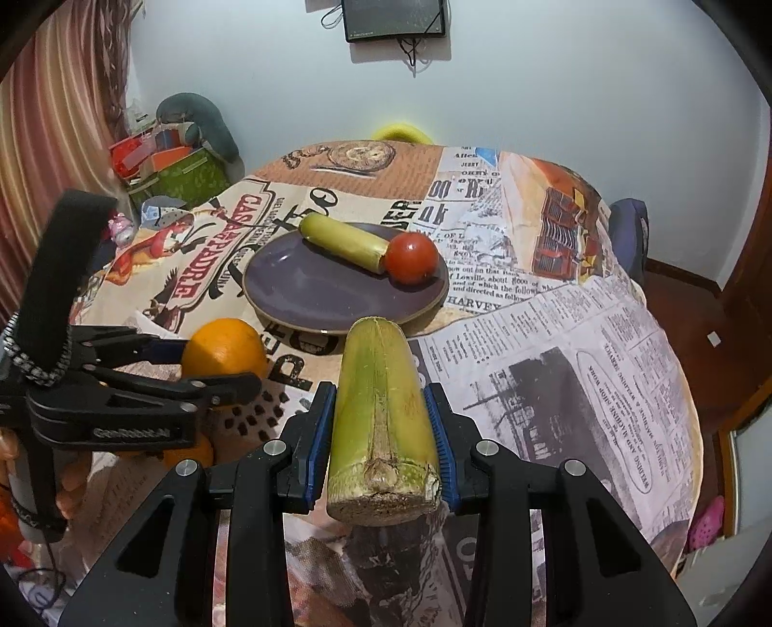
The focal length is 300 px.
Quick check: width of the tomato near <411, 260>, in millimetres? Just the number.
48
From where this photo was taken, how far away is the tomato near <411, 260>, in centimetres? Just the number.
25.3
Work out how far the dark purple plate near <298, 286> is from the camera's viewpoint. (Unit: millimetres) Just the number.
280
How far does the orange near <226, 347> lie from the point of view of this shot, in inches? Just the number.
6.4
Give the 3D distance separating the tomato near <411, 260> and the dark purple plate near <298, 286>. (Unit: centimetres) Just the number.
11.0
